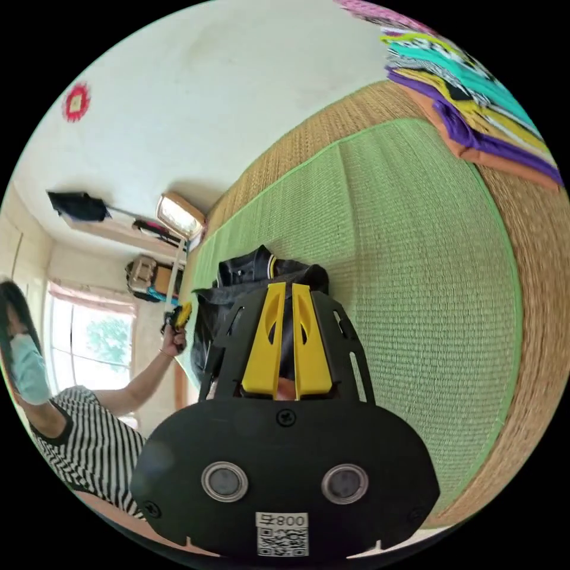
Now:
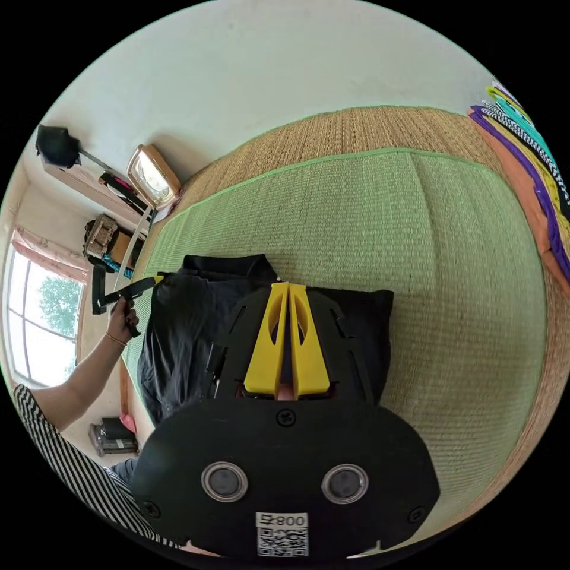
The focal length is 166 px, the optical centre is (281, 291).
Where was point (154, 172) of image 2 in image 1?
[180, 211]
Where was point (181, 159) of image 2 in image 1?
[199, 196]
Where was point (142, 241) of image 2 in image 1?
[182, 271]
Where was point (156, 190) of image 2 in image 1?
[185, 225]
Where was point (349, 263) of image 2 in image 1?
[306, 233]
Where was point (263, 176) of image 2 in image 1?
[259, 196]
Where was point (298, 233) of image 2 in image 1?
[280, 226]
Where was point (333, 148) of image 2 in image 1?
[295, 161]
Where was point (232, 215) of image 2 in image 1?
[244, 229]
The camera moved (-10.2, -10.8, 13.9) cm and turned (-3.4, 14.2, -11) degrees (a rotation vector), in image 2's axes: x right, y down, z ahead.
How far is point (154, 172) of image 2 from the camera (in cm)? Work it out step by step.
In image 1: (180, 211)
Lens distortion: too large to triangulate
Estimated depth ≈ 61.2 cm
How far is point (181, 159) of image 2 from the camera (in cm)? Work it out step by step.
In image 1: (199, 196)
Lens distortion: too large to triangulate
Estimated depth ≈ 63.6 cm
